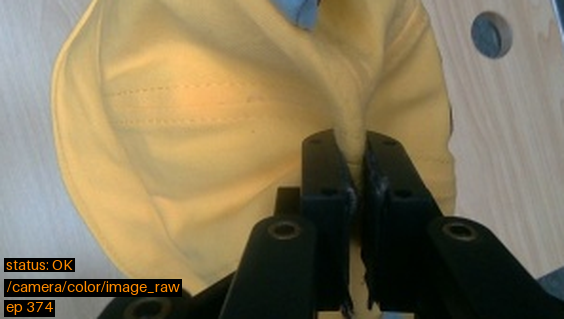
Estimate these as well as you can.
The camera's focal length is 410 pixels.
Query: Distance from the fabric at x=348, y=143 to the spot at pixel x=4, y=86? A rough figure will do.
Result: 32 centimeters
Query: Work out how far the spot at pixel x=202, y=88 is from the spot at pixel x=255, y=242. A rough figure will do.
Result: 7 centimeters
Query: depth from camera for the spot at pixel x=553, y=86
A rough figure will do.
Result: 42 centimeters
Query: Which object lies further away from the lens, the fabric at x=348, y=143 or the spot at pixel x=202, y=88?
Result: the spot at pixel x=202, y=88
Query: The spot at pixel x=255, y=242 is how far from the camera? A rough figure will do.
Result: 7 centimeters
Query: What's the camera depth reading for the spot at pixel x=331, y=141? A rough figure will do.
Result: 11 centimeters
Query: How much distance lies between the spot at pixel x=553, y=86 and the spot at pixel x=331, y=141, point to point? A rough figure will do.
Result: 42 centimeters
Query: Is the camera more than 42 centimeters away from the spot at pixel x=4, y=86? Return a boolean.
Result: false
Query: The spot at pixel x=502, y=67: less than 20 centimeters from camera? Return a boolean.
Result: false
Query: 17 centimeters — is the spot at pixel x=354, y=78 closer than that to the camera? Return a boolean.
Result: true
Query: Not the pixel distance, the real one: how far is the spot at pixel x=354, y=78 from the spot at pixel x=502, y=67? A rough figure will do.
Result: 38 centimeters
